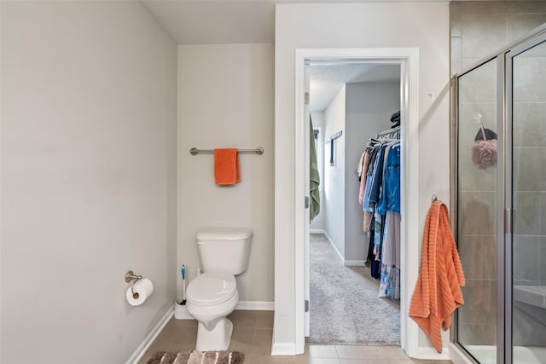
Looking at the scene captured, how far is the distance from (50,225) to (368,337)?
2.09 m

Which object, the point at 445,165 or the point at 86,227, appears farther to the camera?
the point at 445,165

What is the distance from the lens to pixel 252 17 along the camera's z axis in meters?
1.90

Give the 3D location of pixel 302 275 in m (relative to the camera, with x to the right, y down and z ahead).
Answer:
(0.20, 0.63, 1.75)

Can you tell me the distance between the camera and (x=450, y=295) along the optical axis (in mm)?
1592

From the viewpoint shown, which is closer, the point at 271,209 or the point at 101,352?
the point at 101,352

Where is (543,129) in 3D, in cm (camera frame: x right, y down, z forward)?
(141, -28, 136)

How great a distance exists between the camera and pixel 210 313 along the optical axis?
1.66 metres

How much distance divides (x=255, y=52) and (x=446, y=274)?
7.25ft

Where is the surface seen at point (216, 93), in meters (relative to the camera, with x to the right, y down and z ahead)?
(-0.50, -0.78, 2.30)

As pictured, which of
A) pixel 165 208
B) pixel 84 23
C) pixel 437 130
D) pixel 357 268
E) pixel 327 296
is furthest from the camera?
pixel 357 268

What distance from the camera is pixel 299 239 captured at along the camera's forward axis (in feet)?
5.72

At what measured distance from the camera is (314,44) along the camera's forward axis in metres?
1.73

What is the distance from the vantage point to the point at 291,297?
1753 mm

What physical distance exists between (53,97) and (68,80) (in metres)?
0.13

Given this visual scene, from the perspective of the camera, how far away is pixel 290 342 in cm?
175

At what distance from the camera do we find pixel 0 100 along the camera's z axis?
0.90 meters

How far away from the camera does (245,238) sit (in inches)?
83.7

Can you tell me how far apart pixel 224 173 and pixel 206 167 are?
221 mm

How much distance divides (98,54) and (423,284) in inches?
89.6

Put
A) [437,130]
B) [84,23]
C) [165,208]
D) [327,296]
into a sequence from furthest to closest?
[327,296], [165,208], [437,130], [84,23]

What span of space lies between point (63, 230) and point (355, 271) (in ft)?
9.84

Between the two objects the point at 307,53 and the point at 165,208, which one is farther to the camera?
the point at 165,208
